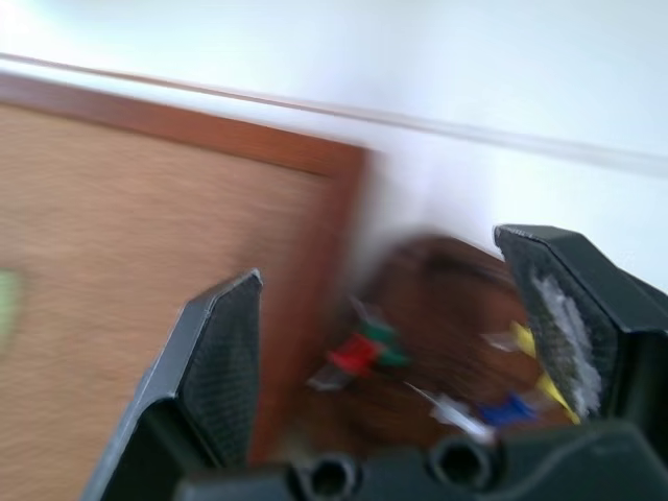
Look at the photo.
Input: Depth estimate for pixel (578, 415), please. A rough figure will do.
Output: Roughly 3 inches from the viewpoint.
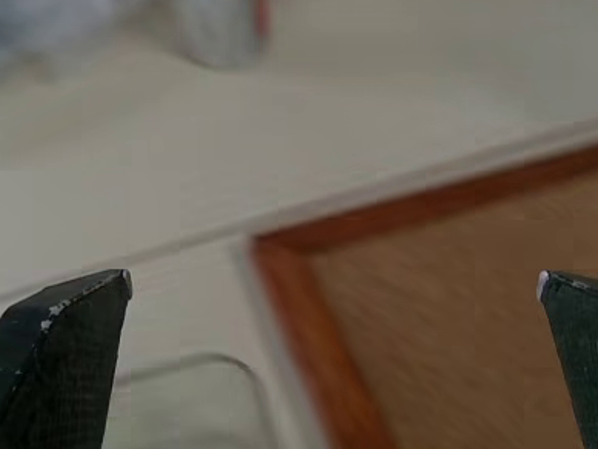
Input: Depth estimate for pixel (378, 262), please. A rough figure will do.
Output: Roughly 11 inches from the viewpoint.
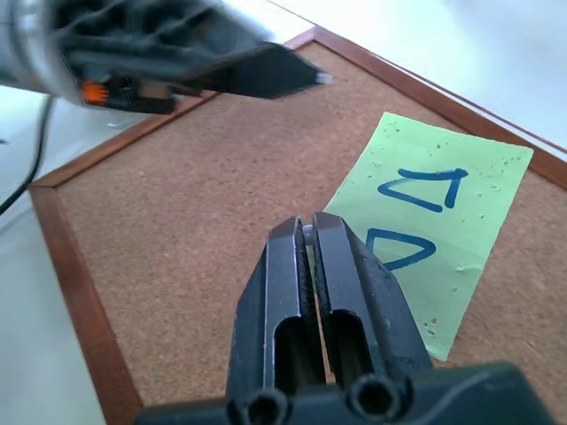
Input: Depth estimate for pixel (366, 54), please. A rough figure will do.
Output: Roughly 12 inches from the viewpoint.
